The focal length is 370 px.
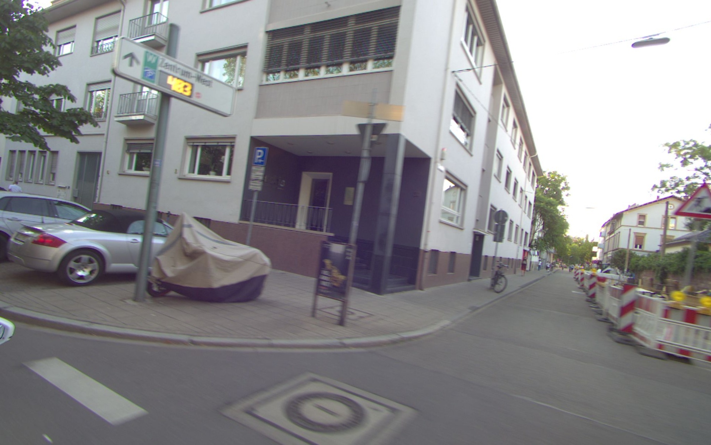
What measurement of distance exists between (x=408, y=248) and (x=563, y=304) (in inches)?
293

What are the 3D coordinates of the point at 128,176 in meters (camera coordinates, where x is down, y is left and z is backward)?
(-2.26, 9.62, -15.35)

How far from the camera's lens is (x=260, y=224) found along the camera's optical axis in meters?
12.8

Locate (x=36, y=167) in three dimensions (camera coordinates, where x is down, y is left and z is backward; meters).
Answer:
(-3.40, 17.62, -20.06)

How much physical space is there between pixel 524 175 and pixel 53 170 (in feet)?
108

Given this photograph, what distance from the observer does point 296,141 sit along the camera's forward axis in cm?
1167

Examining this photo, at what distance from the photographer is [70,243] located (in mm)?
6277

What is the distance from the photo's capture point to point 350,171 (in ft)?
42.5

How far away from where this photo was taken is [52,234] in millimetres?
6248

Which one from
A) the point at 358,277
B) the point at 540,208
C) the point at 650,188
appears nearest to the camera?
the point at 358,277

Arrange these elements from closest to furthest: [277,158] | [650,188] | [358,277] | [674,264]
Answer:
[358,277], [277,158], [674,264], [650,188]

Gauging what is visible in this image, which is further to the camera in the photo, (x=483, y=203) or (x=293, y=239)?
(x=483, y=203)

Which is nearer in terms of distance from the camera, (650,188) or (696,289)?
(696,289)

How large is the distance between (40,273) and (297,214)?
8444 millimetres

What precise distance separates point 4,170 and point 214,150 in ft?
56.1

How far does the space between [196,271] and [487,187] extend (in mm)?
17065

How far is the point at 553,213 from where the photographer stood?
138 feet

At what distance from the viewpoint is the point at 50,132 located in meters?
10.1

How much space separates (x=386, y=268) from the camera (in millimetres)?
9484

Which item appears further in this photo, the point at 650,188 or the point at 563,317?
the point at 650,188

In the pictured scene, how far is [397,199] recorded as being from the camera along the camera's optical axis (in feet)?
31.3

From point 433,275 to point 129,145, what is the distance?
45.5ft

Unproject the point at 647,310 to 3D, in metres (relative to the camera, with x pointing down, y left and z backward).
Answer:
(1.57, -6.07, -7.63)
